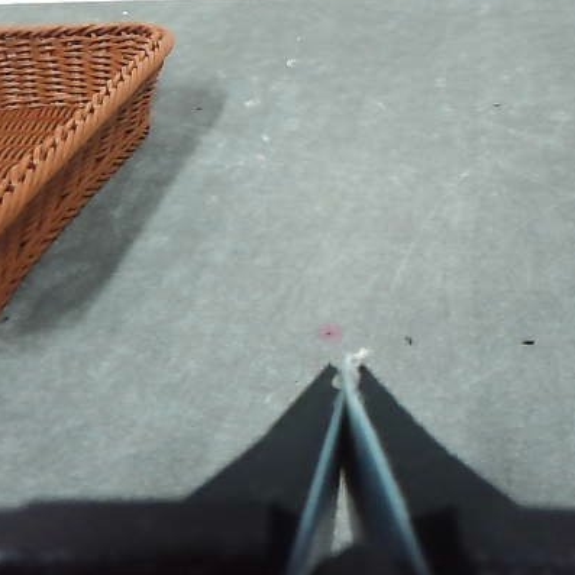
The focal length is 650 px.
Right or left: which way to slide the gripper toward the brown wicker basket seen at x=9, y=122? Reply in plain English.
Answer:
Left, as far as I can tell.
